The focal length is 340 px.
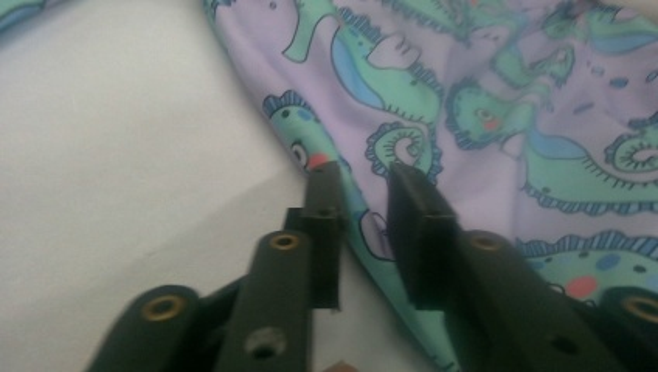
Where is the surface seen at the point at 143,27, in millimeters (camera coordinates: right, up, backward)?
(-76, 66, -137)

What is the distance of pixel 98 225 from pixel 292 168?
5.9 cm

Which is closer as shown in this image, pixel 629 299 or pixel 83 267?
pixel 629 299

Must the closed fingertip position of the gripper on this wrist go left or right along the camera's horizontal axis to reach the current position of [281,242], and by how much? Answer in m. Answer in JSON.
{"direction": "left", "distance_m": 0.020}

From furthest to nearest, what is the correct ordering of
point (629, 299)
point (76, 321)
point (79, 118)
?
point (79, 118) > point (76, 321) > point (629, 299)

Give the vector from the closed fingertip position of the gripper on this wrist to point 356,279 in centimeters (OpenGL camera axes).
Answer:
(-0.2, -2.0, 1.6)

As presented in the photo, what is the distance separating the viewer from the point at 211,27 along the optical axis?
146mm

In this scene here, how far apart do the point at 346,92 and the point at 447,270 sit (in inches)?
3.00

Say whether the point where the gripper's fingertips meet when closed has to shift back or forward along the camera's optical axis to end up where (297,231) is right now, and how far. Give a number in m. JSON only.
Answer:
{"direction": "back", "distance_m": 0.038}

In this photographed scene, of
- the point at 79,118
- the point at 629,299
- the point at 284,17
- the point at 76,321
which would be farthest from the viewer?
the point at 284,17

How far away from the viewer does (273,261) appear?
0.217 ft

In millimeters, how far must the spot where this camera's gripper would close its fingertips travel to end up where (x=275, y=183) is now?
30

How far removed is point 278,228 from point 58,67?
97 millimetres

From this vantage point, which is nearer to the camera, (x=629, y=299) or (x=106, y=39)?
(x=629, y=299)

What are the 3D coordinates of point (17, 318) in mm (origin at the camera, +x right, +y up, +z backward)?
(-77, -33, -83)

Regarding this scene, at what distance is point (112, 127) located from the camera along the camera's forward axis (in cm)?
11.3

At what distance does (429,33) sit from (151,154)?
14.5 cm

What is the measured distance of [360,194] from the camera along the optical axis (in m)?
0.104

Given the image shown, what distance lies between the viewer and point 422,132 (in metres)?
0.136

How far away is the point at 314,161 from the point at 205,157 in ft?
0.135

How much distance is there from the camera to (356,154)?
0.377 ft

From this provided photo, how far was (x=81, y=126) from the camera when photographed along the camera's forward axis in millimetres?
110

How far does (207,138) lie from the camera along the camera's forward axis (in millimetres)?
120

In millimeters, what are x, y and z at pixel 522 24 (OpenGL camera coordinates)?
(122, 102, -211)

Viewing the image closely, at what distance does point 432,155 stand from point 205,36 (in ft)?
0.354

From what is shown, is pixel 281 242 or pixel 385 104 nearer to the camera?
pixel 281 242

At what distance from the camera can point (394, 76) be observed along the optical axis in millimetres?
150
